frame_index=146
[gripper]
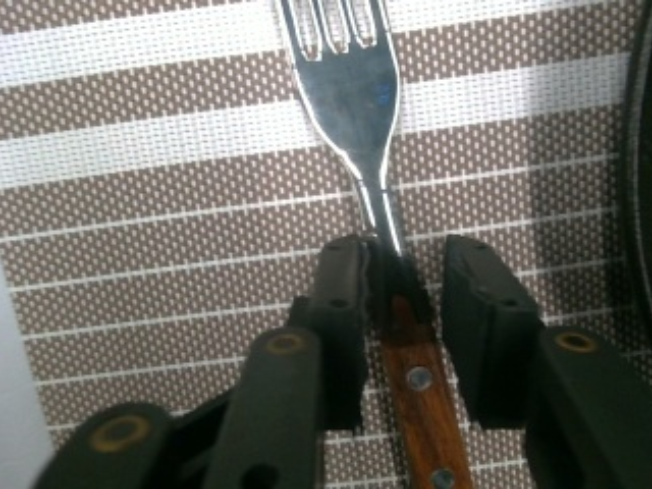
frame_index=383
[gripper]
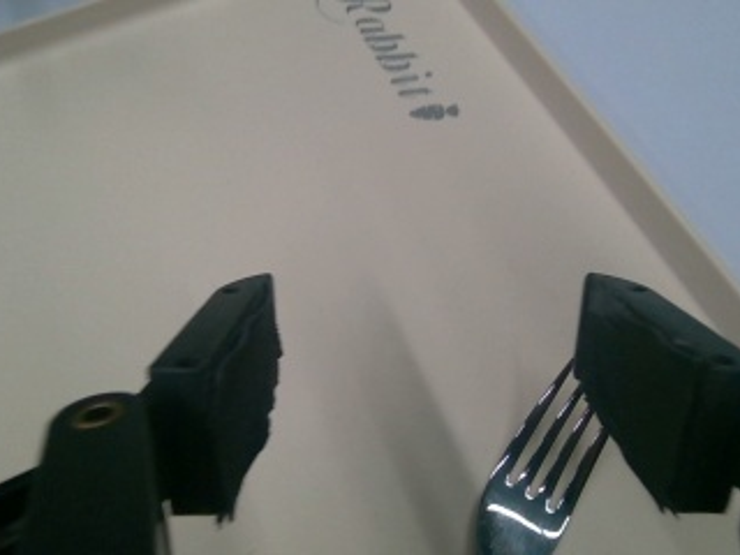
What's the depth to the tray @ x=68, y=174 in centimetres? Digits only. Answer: 21.1
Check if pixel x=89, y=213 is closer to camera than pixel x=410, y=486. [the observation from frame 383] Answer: No
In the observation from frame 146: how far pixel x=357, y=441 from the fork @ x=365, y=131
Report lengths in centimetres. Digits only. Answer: 8.1
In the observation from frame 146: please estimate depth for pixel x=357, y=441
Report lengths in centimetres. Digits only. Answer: 11.8
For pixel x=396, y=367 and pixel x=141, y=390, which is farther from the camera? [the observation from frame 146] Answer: pixel x=141, y=390
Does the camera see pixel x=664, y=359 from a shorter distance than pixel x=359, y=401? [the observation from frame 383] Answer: Yes
